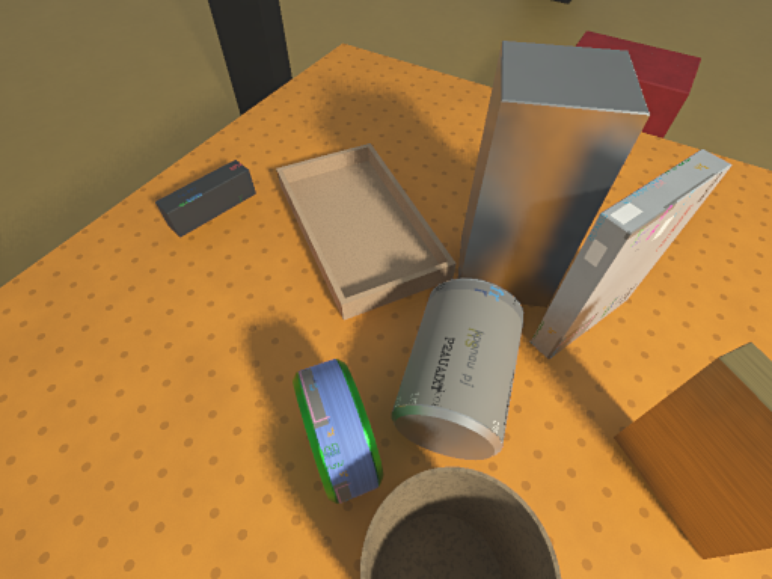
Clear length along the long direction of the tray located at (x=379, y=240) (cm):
18.3
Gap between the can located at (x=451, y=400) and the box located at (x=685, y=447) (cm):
8.3
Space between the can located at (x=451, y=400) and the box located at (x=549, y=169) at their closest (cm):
3.2
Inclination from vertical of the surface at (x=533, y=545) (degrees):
2
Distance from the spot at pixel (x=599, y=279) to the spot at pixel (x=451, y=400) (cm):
12.0
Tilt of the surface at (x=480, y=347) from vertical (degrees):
78
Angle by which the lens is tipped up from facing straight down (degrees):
36
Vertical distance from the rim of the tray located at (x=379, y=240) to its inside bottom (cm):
1.9
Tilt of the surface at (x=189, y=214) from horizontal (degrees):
90
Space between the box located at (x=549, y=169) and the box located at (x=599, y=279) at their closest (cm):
1.6
